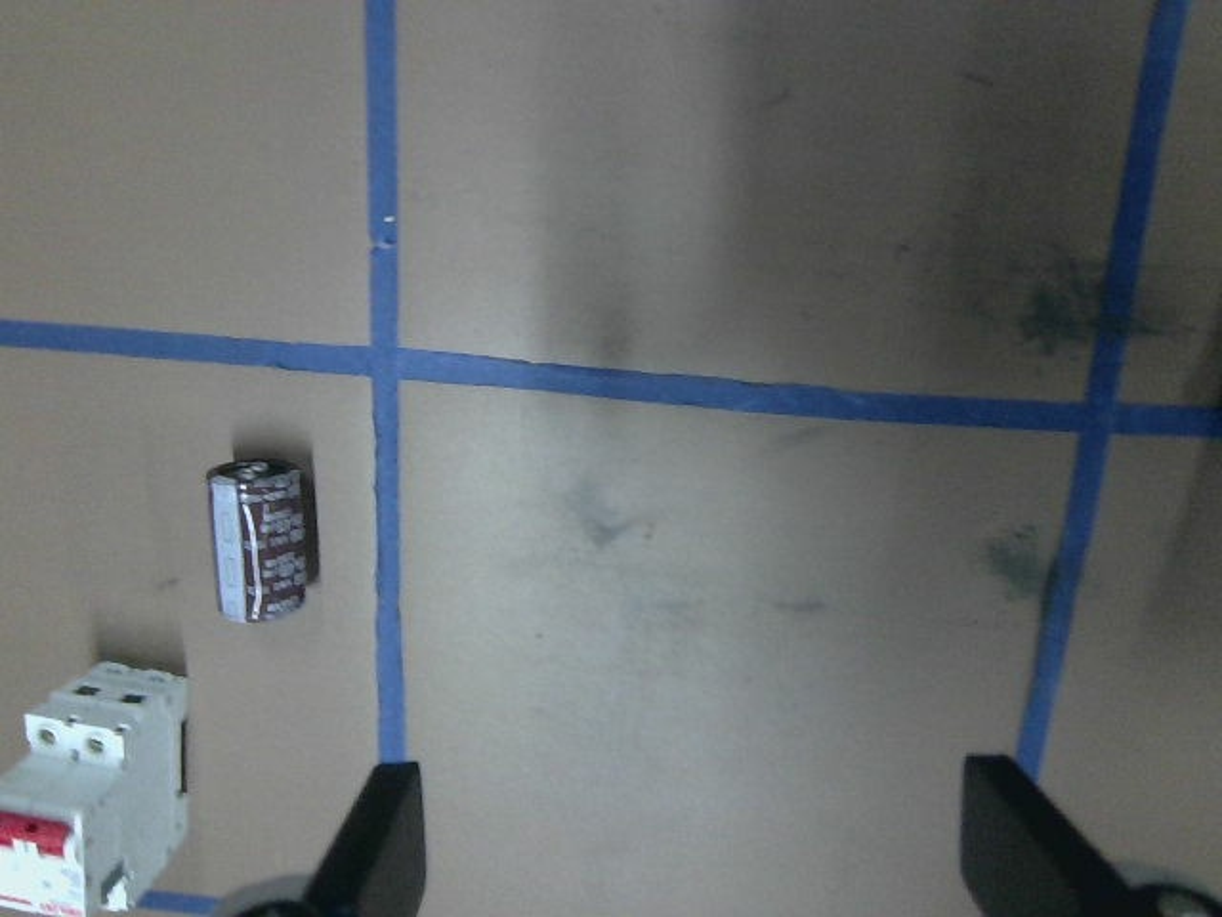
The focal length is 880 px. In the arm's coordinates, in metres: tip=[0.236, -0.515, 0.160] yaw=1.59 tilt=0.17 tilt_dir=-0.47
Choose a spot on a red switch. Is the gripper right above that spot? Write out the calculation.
Red switch: at (48, 835)
Spot straight below the gripper: (687, 510)
Gap right in the picture ~ -0.206 m
Gap up in the picture ~ -0.093 m
Picture right, in the arm's axes = (cos(yaw), sin(yaw)) = (cos(1.59), sin(1.59)) = (-0.019, 1.000)
Picture up, in the arm's axes = (-sin(yaw), cos(yaw)) = (-1.000, -0.019)
Move = gap right * picture right + gap up * picture up = -0.206 * (-0.019, 1.000) + (-0.093) * (-1.000, -0.019) = (0.097, -0.204) m
Target = tip + move = (0.236, -0.515) + (0.097, -0.204) = (0.333, -0.719) m
Length of the move = sqrt(0.097**2 + (-0.204)**2) = 0.226 m
Lined up (within 0.02 m)? 0.226 >= 0.02, so no
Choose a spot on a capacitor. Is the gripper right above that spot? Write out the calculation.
Capacitor: at (256, 501)
Spot straight below the gripper: (687, 510)
Gap right in the picture ~ -0.143 m
Gap up in the picture ~ 0.010 m
Picture right, in the arm's axes = (cos(yaw), sin(yaw)) = (cos(1.59), sin(1.59)) = (-0.019, 1.000)
Picture up, in the arm's axes = (-sin(yaw), cos(yaw)) = (-1.000, -0.019)
Move = gap right * picture right + gap up * picture up = -0.143 * (-0.019, 1.000) + 0.010 * (-1.000, -0.019) = (-0.007, -0.143) m
Target = tip + move = (0.236, -0.515) + (-0.007, -0.143) = (0.229, -0.658) m
Length of the move = sqrt((-0.007)**2 + (-0.143)**2) = 0.143 m
Lined up (within 0.02 m)? 0.143 >= 0.02, so no
